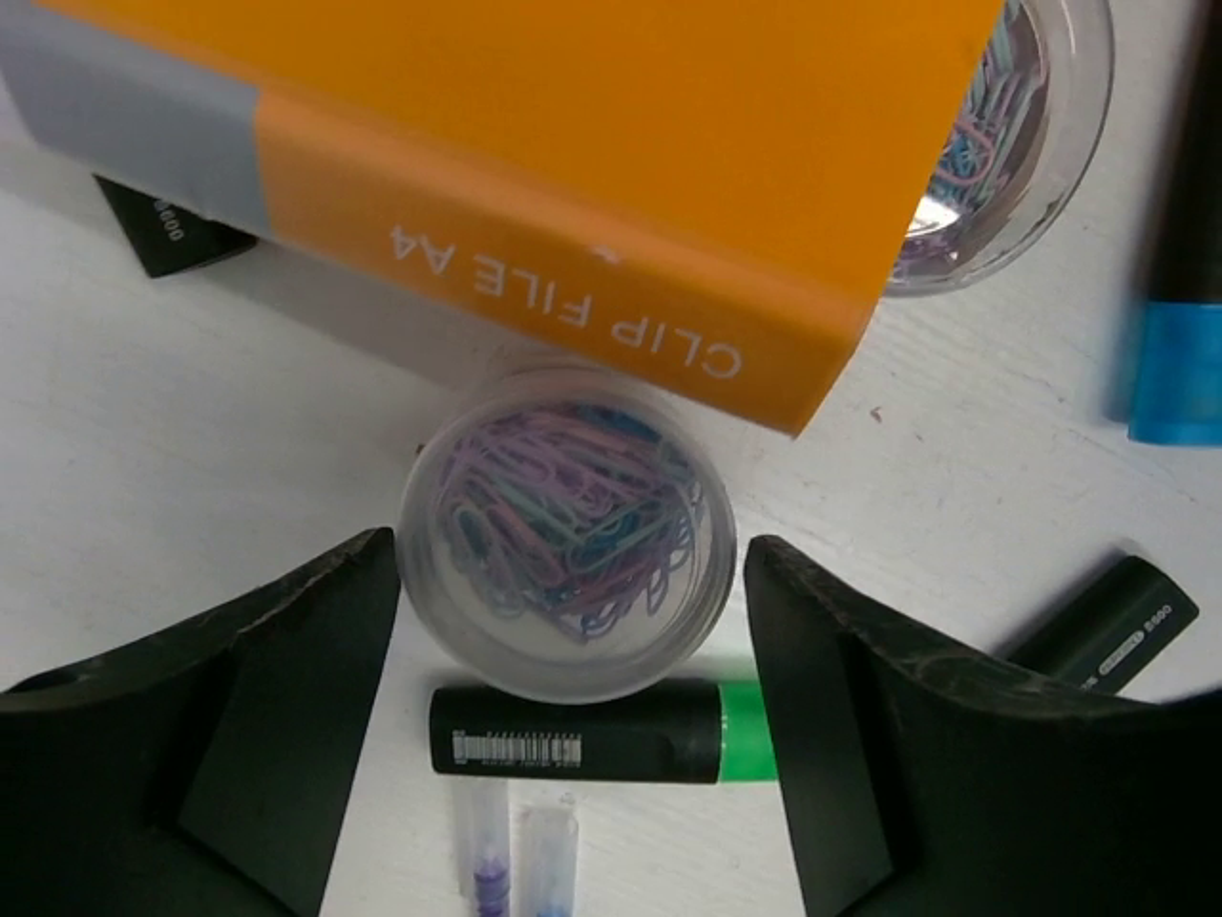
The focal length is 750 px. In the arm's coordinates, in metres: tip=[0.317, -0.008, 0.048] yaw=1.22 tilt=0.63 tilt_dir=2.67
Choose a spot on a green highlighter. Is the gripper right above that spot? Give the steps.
Green highlighter: pixel (611, 732)
Where the gripper would land: (569, 550)
Offset right in the image ≈ 0.010 m
Offset up in the image ≈ -0.056 m
Image right, in the arm's axes = (cos(yaw), sin(yaw)) = (cos(1.22), sin(1.22)) = (0.344, 0.939)
Image up, in the arm's axes = (-sin(yaw), cos(yaw)) = (-0.939, 0.344)
Move = offset right × image right + offset up × image up = 0.010 × (0.344, 0.939) + (-0.056) × (-0.939, 0.344) = (0.056, -0.010) m
Goal = tip + move = (0.317, -0.008) + (0.056, -0.010) = (0.373, -0.018) m
Distance to move = √(0.056² + (-0.010)²) = 0.057 m
Lined up (within 0.02 m)? 0.057 ≥ 0.02, so no
